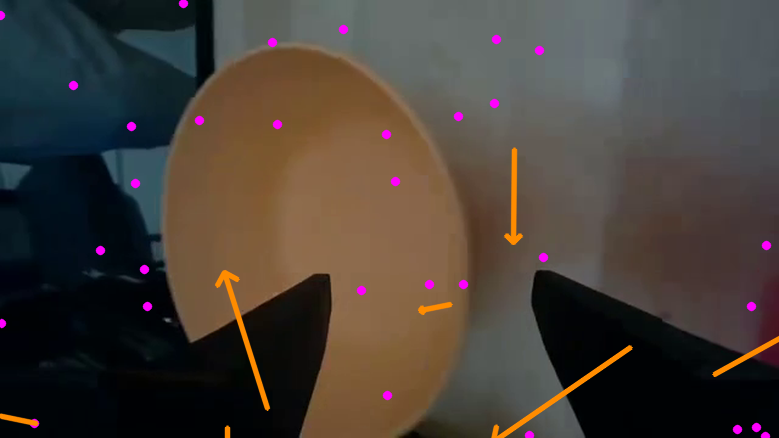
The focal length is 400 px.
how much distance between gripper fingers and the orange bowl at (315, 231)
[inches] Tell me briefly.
Something like 5 inches.
